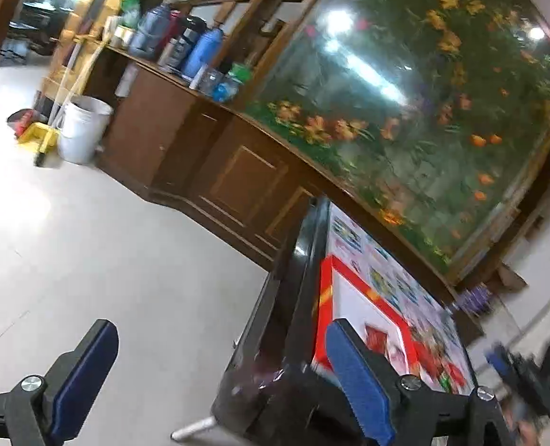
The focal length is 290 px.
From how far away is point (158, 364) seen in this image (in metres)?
0.93

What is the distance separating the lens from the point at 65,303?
0.87 metres

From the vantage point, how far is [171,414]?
0.80 meters

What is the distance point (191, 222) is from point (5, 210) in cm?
112.1

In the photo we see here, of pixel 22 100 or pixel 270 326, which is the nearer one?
pixel 270 326

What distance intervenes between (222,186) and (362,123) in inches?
36.23

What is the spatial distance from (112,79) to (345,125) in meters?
1.56

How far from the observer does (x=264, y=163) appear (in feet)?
5.48

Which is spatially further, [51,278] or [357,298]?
[51,278]

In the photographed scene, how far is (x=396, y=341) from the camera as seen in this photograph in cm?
51.0

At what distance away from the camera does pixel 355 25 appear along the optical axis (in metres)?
1.37

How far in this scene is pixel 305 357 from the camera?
33.8cm

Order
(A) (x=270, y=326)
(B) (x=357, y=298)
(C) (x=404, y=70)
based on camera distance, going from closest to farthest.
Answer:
(A) (x=270, y=326) → (B) (x=357, y=298) → (C) (x=404, y=70)

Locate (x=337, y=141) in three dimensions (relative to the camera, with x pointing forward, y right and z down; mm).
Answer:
(1646, 376, -474)

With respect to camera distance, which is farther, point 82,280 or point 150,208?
point 150,208

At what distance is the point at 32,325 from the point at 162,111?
125.1 cm

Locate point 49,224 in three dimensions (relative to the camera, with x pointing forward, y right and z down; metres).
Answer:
(1.070, -1.035, -0.007)

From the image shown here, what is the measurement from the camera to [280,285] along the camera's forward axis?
1.605ft

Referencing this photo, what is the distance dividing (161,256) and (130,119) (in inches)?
32.87

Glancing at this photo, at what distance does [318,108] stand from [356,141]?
292 mm

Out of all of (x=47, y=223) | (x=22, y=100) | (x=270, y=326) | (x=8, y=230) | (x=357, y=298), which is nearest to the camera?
(x=270, y=326)

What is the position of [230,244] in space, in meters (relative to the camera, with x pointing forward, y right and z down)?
(1.859, -0.281, 0.137)

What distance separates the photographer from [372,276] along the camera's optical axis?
76.3 centimetres
